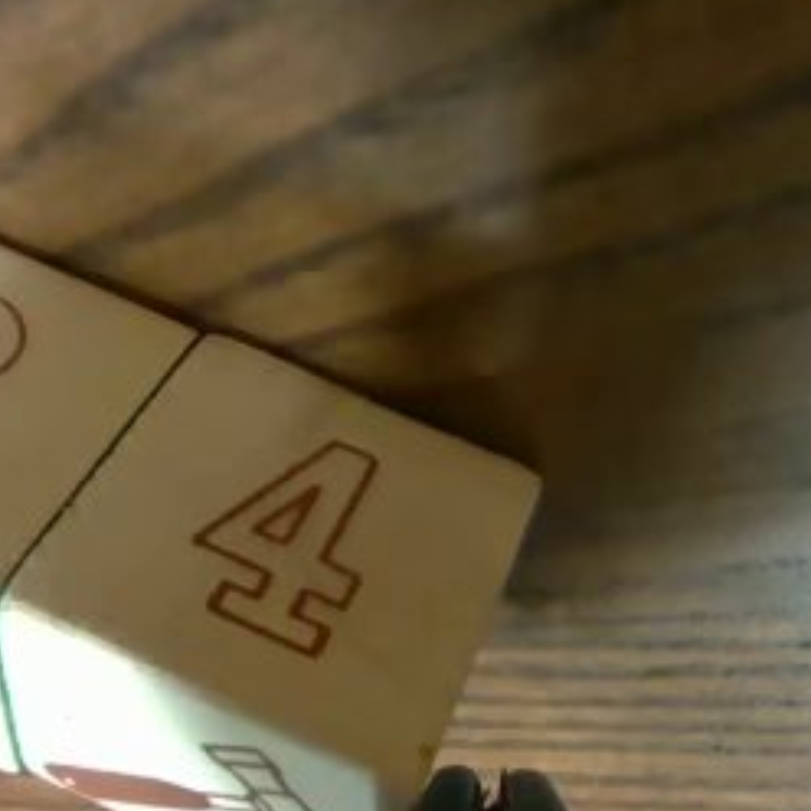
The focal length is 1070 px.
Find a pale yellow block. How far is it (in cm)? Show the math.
Position in the image: (256, 586)
Endpoints: (59, 520), (454, 702)
Size in the image = √((454 - 59)² + (702 - 520)²) = 435 px
Physical size ≈ 3.2 cm
Depth = focal length · physical size / size in the image = 1070 · 3.2 / 435 = 7.9 cm
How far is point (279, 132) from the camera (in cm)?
7.4
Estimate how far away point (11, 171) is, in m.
0.084
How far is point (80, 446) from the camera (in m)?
0.082
